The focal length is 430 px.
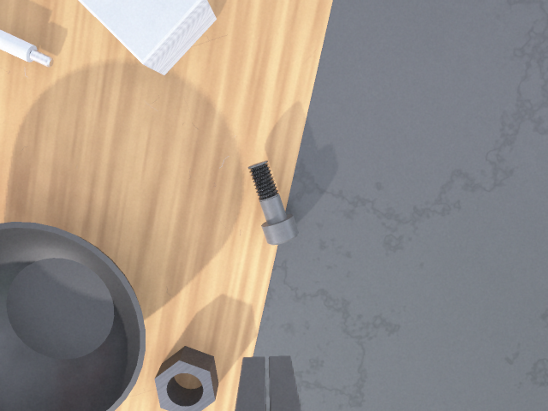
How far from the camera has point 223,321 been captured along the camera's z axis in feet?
0.837

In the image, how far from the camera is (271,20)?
0.226 metres

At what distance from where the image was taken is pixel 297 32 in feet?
0.746

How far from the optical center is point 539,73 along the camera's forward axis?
0.231m

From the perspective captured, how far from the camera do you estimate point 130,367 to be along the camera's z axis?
0.756 ft

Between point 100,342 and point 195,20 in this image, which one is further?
point 100,342

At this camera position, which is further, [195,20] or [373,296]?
[373,296]

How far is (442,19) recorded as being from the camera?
22.6cm

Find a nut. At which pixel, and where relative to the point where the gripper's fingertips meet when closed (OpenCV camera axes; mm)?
(180, 394), offset (-54, 67, 149)

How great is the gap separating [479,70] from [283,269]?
6.07 inches

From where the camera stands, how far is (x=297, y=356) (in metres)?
0.259

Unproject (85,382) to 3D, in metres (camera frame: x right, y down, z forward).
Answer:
(-0.109, 0.102, 0.247)

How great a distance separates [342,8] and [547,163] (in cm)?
14.3

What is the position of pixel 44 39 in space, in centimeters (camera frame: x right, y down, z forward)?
(-12.2, -8.8, 22.8)

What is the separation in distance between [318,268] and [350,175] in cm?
5.7

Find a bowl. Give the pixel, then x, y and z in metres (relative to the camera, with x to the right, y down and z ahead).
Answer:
(64, 323), at (-0.123, 0.069, 0.251)

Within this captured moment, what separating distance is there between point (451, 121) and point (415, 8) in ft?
0.207

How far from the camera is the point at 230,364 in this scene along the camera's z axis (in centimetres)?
26.0

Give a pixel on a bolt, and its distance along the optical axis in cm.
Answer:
[272, 207], 22.8 cm

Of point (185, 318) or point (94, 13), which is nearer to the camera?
point (94, 13)

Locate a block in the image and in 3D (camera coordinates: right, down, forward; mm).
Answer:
(154, 26), at (-53, -79, 188)

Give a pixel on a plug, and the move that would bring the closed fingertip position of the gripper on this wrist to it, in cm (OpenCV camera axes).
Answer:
(23, 50), offset (-12.7, -12.6, 11.4)
